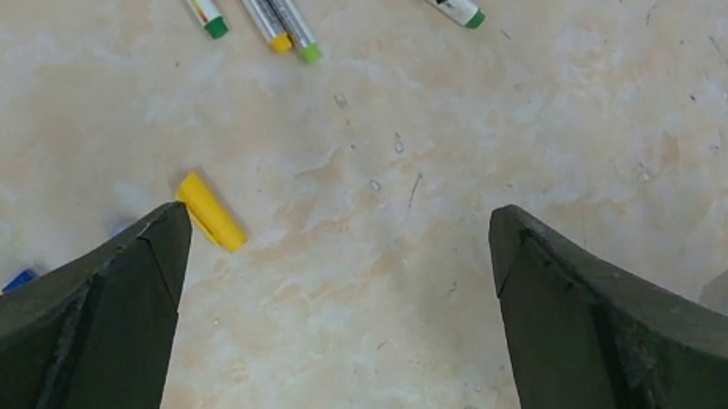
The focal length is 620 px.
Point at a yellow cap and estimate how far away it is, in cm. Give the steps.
Position in the image: (212, 212)
Endpoints: (183, 182), (237, 250)
Apparent size = sqrt((237 - 183)^2 + (250 - 182)^2) = 87 px
Physical size: about 4.1 cm
Depth = focal length * physical size / apparent size = 620 * 4.1 / 87 = 29.2 cm
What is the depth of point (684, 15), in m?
0.384
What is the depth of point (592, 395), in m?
0.089
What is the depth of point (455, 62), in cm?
33.9
